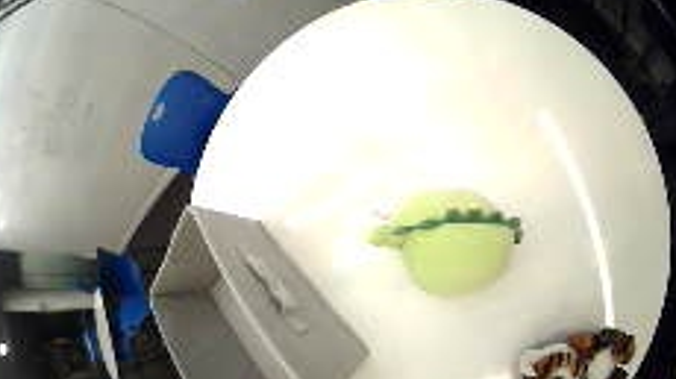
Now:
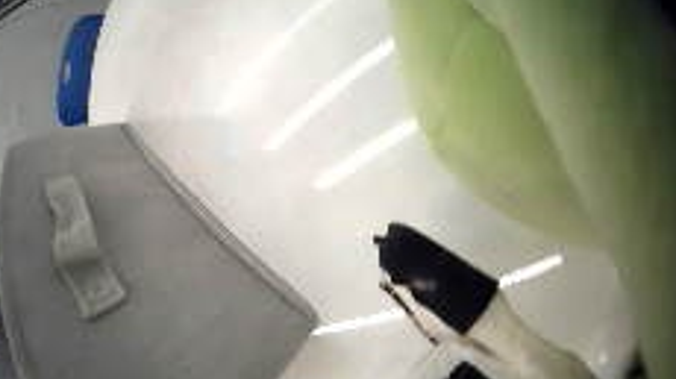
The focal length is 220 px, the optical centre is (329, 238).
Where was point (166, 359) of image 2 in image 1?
[328, 352]
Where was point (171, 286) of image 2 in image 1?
[323, 327]
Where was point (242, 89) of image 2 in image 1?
[362, 256]
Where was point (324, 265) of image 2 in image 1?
[379, 329]
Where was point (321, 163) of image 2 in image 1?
[388, 293]
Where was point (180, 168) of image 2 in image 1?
[311, 271]
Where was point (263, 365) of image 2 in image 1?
[355, 362]
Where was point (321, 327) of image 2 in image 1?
[369, 358]
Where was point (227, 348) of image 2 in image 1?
[345, 353]
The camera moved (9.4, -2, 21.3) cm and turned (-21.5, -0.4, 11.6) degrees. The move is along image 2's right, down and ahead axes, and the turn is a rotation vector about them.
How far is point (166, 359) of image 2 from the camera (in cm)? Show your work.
Match in image 1: (328, 352)
Lens distortion: too large to triangulate
Depth by eye ≈ 7.8 cm
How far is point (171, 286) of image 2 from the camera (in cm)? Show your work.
Match in image 1: (323, 327)
Lens distortion: too large to triangulate
Depth by eye ≈ 10.6 cm
